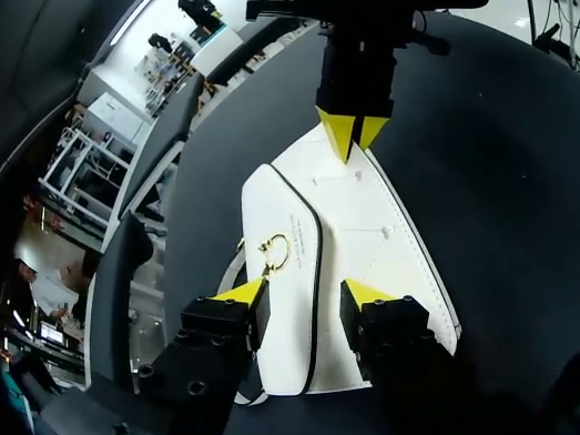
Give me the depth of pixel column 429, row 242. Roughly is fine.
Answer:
15 centimeters
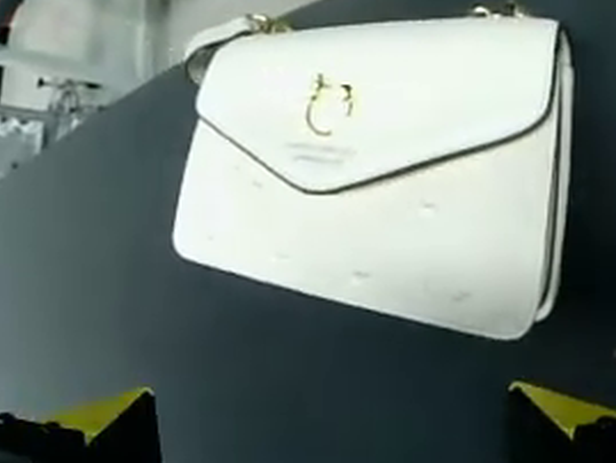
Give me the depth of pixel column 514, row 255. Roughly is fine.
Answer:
17 centimeters
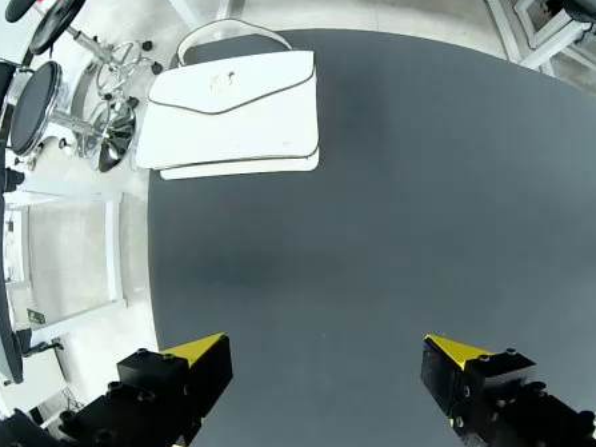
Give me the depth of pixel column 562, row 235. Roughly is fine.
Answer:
28 centimeters
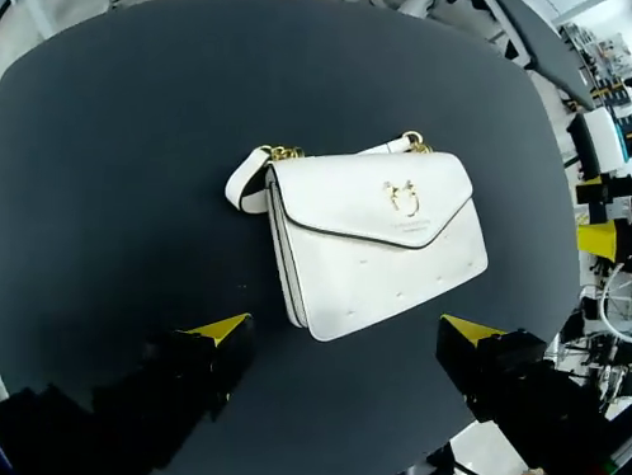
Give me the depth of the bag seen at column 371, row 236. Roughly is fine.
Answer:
19 centimeters
